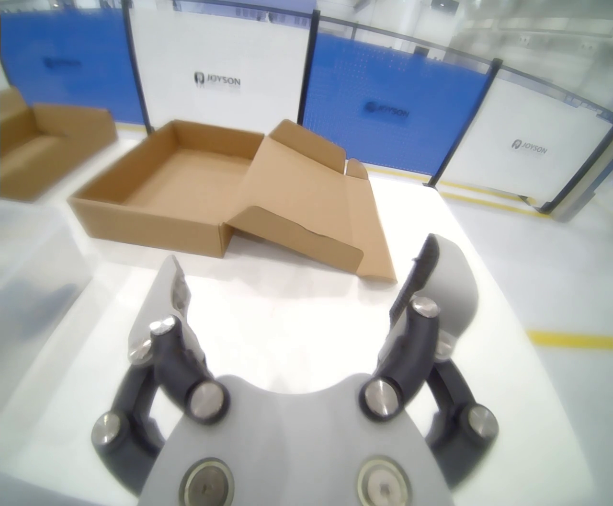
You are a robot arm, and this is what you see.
The z-distance from the camera to the point at (429, 147) is 229.3 centimetres.
As for the point at (119, 79) and the point at (106, 117), the farther away is the point at (119, 79).
When the point at (59, 248) and the point at (216, 423) are compared by camera distance, the farther is the point at (59, 248).
Of the pair the point at (198, 286) and the point at (475, 159), the one farther out is the point at (475, 159).
